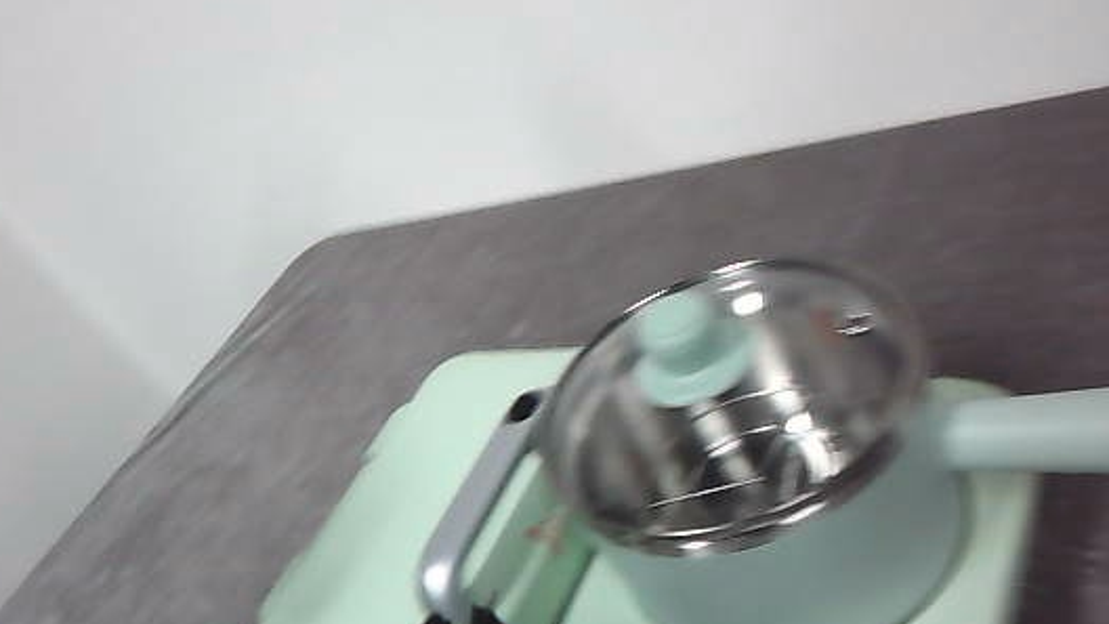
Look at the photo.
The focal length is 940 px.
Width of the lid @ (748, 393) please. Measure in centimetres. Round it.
10 cm
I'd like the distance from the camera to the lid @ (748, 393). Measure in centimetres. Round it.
38 cm
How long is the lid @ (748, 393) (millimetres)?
152 mm
